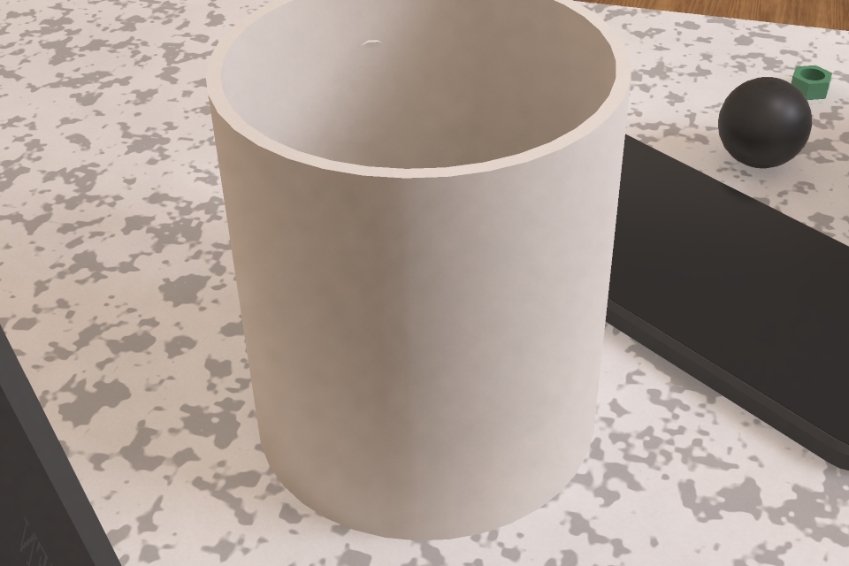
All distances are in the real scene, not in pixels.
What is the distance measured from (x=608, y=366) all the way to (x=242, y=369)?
99 millimetres

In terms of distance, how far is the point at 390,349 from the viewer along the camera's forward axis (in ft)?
0.773

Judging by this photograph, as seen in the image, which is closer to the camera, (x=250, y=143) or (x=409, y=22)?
(x=250, y=143)

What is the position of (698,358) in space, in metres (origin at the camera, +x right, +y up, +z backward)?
(0.071, -0.020, -0.308)

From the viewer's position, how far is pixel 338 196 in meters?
0.215

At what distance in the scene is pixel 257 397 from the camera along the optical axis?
27.9 centimetres

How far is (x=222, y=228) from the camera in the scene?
368 millimetres

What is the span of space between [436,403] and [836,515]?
0.339 feet

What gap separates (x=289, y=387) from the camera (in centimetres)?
25.7

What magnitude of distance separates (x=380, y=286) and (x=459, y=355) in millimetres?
24

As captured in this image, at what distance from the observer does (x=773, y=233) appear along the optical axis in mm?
348

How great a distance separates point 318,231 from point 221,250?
0.144 metres

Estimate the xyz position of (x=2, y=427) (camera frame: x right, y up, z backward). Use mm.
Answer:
(-56, -19, -157)

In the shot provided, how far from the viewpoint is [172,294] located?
34.4 cm

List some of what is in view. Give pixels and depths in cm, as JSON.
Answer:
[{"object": "mug", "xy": [422, 275], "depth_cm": 22.3}]

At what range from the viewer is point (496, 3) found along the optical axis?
27.4cm

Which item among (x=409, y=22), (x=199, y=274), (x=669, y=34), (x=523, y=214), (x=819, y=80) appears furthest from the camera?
(x=669, y=34)

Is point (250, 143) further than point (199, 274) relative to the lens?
No
